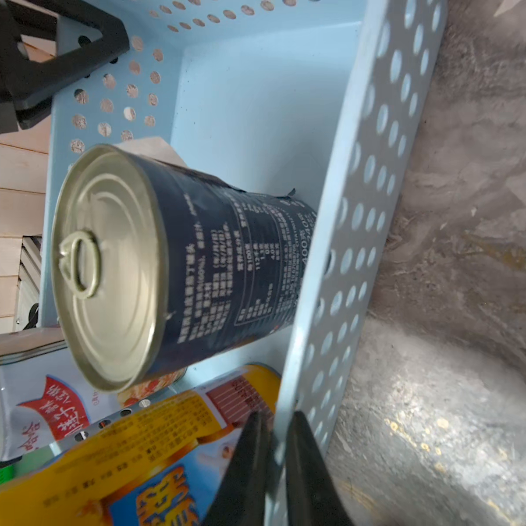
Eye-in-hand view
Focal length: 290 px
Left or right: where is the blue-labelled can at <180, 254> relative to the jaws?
Left, I think.
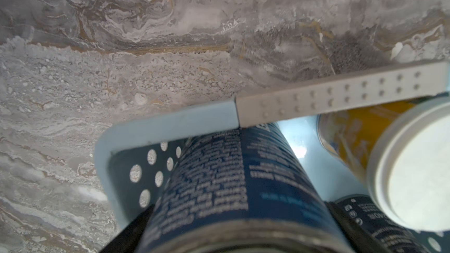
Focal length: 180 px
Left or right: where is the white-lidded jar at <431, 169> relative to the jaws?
Right, I think.
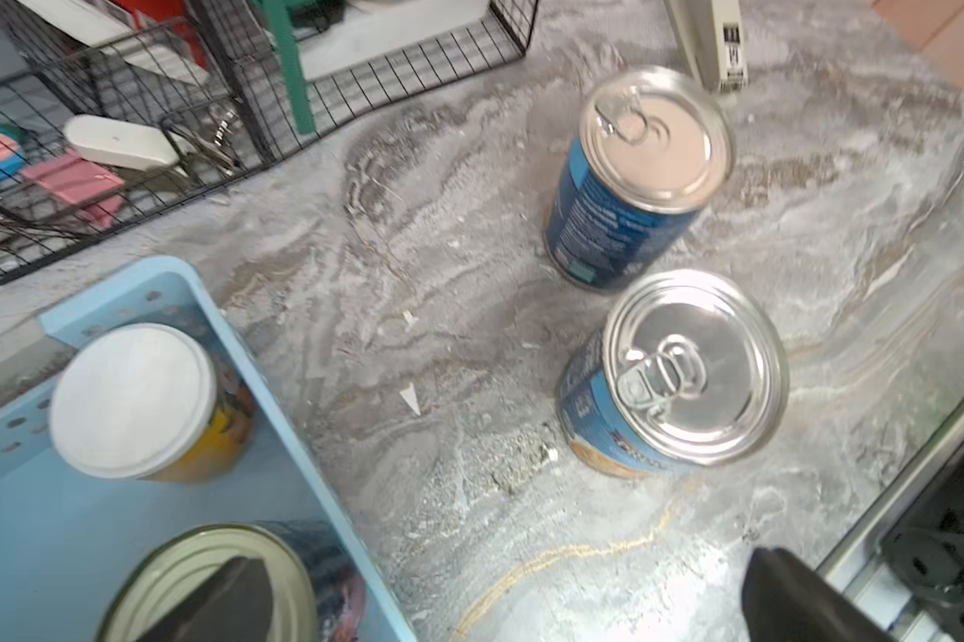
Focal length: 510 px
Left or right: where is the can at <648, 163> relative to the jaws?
Right, I think.
